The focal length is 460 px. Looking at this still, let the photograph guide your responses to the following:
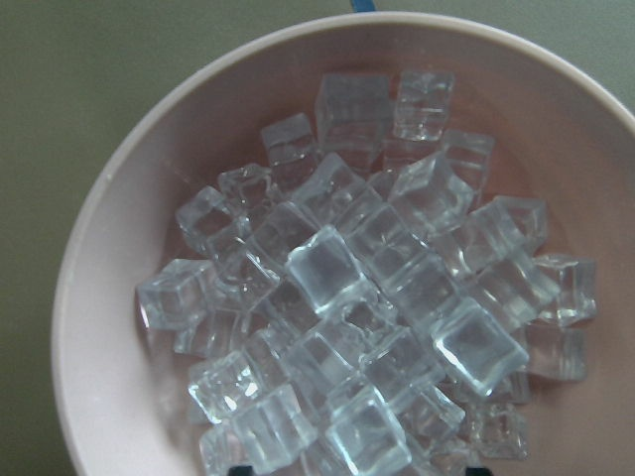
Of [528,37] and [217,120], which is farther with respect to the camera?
[528,37]

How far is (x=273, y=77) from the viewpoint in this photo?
0.15 meters

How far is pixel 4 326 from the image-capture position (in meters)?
0.24

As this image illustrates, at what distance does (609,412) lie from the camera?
0.17 m

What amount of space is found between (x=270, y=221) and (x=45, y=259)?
0.14m

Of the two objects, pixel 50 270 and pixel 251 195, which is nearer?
pixel 251 195

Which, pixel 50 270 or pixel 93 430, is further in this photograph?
pixel 50 270

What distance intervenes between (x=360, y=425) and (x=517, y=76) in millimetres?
132

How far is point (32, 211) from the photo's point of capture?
23.4 centimetres

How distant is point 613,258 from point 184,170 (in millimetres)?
162

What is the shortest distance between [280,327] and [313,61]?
98mm

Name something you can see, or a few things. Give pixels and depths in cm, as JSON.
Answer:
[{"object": "ice", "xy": [327, 273], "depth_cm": 15.3}, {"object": "pinkish bowl", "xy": [95, 297], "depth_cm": 14.9}]

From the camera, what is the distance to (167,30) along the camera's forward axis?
231mm

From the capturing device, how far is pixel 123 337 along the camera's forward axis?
16.7cm

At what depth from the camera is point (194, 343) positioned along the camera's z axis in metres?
0.18

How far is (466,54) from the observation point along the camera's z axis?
0.14 metres

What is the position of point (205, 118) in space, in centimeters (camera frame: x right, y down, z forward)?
(-3.7, -3.9, 15.1)

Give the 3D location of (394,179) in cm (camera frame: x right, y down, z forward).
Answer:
(2.9, -2.2, 17.9)
